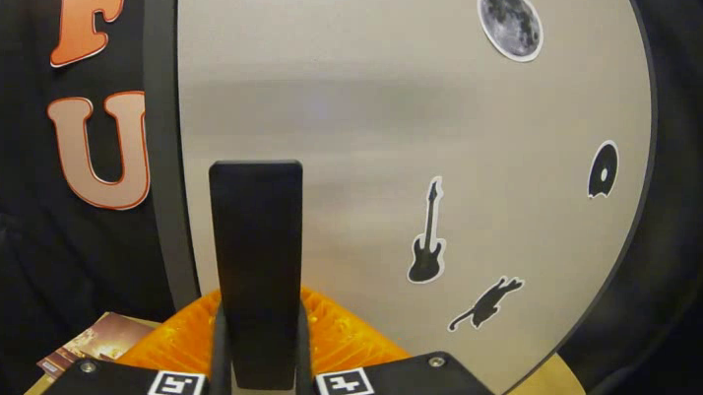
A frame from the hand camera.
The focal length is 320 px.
Prompt: How far is the brown printed sheet located at (98,342) located from the black upright handle located at (256,231)? A rough figure will do. Say it as you would aloud.
Response: forty-three centimetres

Prompt: Compare the depth of the black upright handle located at (256,231) and the brown printed sheet located at (98,342); which is closer to the camera?
Response: the black upright handle

Prompt: how far apart the spot at pixel (464,197) and the spot at pixel (97,237)
A rough figure will do. Say it as you would aloud.
Response: sixty-four centimetres

